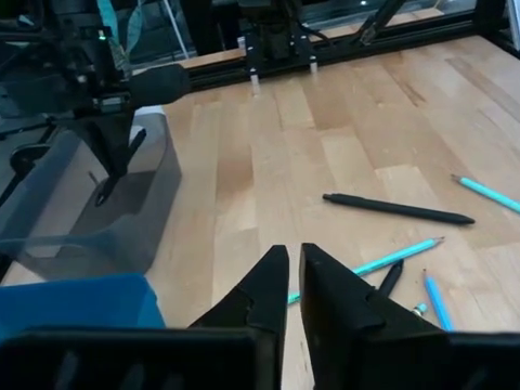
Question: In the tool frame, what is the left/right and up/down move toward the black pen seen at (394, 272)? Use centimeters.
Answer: It's 10.3 centimeters to the right and 10.7 centimeters down.

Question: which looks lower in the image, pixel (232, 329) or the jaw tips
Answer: Pixel (232, 329) is lower in the image.

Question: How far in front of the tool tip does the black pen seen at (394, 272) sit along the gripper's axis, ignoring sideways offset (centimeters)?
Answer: 16.4 centimeters more.

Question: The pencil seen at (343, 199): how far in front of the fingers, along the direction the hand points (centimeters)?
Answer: 25.4 centimeters along the approach axis.

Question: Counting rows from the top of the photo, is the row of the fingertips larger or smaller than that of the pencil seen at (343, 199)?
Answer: The row number is larger for the fingertips.

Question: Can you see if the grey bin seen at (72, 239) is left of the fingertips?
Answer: yes

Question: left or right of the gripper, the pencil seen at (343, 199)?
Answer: Right, no doubt.

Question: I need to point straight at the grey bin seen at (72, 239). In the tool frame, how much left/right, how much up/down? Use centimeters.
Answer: In the tool frame, pointing the fingers straight at the grey bin seen at (72, 239) calls for a shift of 17.1 centimeters to the left and 7.8 centimeters down.

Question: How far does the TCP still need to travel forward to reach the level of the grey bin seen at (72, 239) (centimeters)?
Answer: 16.8 centimeters ahead.

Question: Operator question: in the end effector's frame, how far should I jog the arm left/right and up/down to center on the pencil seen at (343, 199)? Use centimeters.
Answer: To center the pencil seen at (343, 199) on the tool axis, the gripper moves 7.6 centimeters to the right and 7.3 centimeters down.

